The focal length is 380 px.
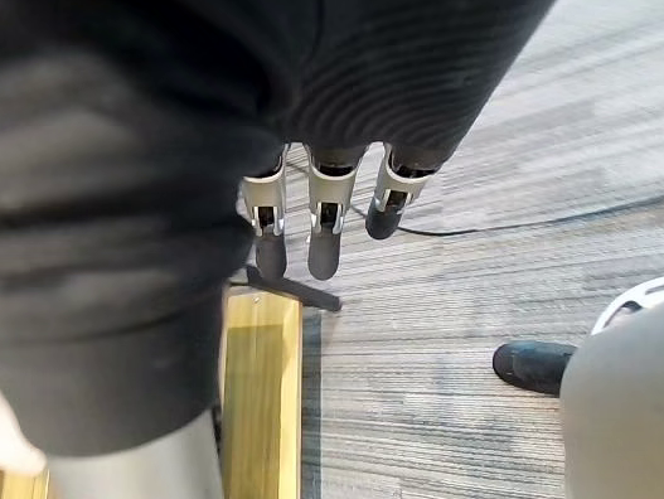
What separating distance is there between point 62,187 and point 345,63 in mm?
53

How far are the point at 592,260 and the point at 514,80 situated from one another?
30.6 centimetres

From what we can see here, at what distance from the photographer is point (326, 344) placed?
666 mm

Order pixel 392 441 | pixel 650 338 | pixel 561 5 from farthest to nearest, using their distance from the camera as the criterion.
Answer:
pixel 561 5
pixel 392 441
pixel 650 338

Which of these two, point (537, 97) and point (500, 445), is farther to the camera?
point (537, 97)

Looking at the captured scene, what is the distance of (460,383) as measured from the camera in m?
0.55

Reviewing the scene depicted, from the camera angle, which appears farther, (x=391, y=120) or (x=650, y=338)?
(x=650, y=338)

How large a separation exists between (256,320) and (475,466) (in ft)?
1.25

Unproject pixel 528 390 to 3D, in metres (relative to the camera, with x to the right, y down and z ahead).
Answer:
(0.257, 0.186, 0.504)

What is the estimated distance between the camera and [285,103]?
6.6 centimetres

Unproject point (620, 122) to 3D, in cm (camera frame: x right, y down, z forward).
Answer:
(38.0, -16.5, 54.7)

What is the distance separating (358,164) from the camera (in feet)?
0.45

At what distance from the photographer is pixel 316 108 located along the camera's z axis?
0.09 m

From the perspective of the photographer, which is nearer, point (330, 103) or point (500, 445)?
point (330, 103)

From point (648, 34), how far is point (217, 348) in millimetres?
739

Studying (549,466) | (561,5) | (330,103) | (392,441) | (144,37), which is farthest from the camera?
(561,5)

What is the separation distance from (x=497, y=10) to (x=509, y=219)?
0.56m

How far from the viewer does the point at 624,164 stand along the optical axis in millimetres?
529

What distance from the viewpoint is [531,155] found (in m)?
0.59

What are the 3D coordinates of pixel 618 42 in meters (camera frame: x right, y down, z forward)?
(0.397, -0.287, 0.581)

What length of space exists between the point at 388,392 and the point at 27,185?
613mm

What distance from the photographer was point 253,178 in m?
0.13

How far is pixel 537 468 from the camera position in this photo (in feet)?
1.58
